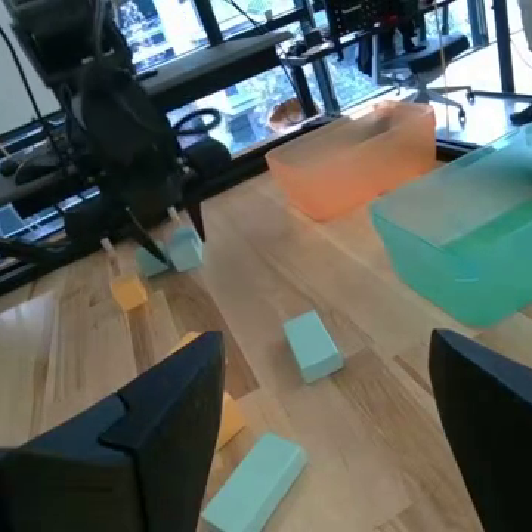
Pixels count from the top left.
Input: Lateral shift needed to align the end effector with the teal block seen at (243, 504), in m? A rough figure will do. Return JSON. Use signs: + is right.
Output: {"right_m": -0.03}
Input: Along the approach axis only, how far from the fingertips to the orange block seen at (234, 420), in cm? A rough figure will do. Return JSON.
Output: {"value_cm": 17}
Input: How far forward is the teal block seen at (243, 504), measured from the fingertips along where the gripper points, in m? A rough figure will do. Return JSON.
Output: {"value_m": 0.10}
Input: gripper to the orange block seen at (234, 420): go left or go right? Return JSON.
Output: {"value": "left"}
